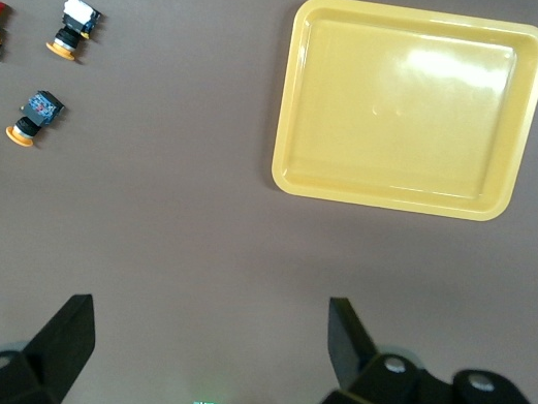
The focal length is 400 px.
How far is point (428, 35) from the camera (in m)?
0.54
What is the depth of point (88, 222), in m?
0.60
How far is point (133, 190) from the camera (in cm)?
59.1
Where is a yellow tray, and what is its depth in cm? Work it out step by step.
Location: (408, 107)
Edge pixels: (284, 91), (529, 126)
Span in the image = sqrt((529 - 284)**2 + (126 - 91)**2) = 247 px
Actual span ~ 32.9 cm
Distance = focal length * actual span / span in the image = 400 * 32.9 / 247 = 53.3 cm
